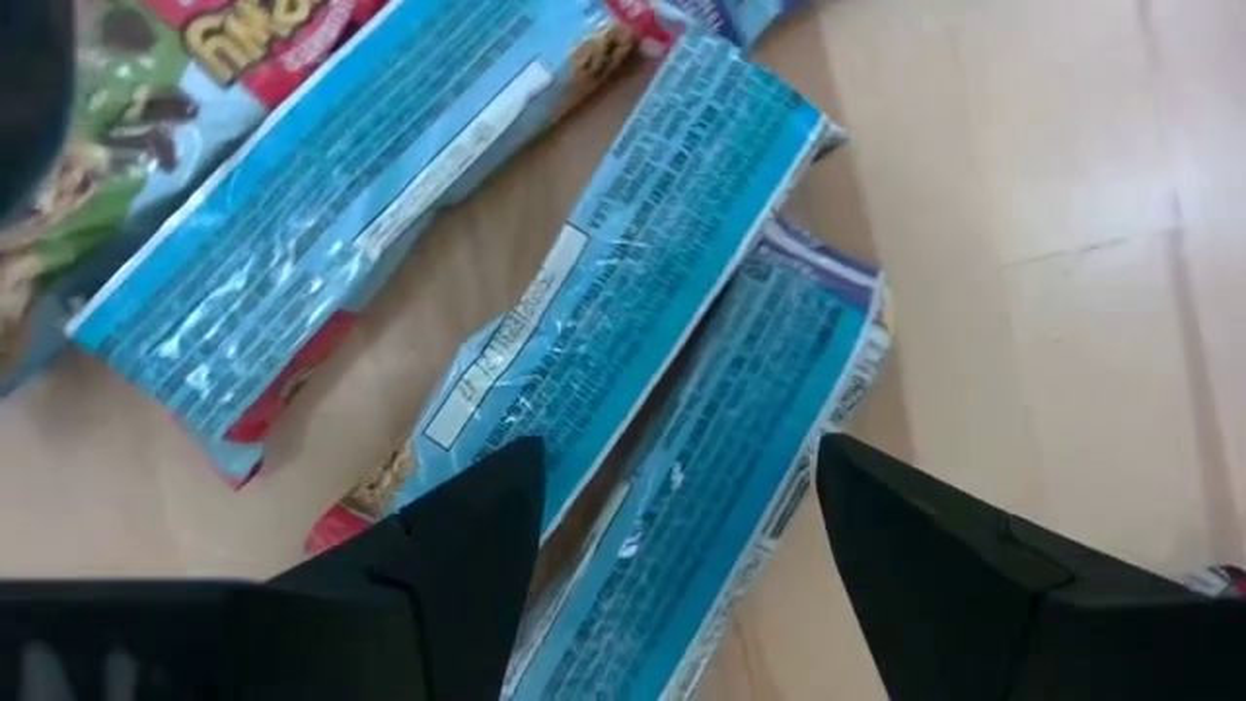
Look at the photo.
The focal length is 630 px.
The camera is 128 millimeters above the floor.
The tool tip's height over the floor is 20 millimeters.
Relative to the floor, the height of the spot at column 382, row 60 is 18 millimeters.
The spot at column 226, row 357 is 19 millimeters above the floor.
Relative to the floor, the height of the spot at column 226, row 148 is 16 millimeters.
